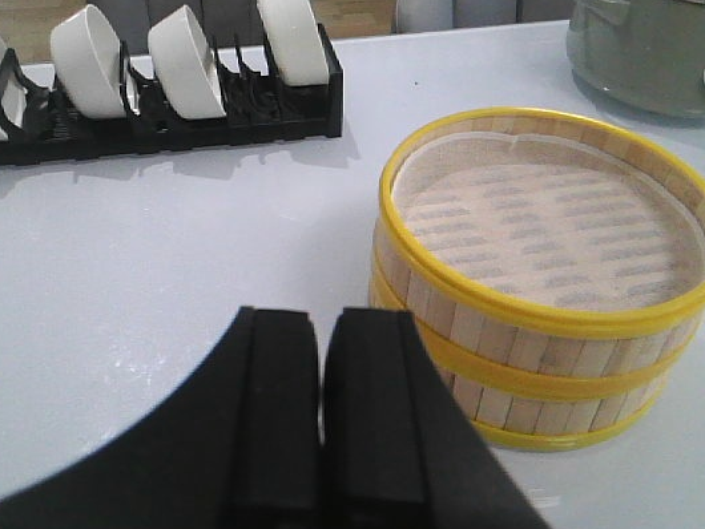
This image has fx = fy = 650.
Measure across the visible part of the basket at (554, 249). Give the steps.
True size ~ 20.5 cm
Edge pixels: (380, 183), (680, 353)
Size in pixels = sqrt((680 - 380)**2 + (353 - 183)**2) = 345 px
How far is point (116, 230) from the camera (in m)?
0.591
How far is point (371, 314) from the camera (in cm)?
11.0
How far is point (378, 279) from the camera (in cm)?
45.6
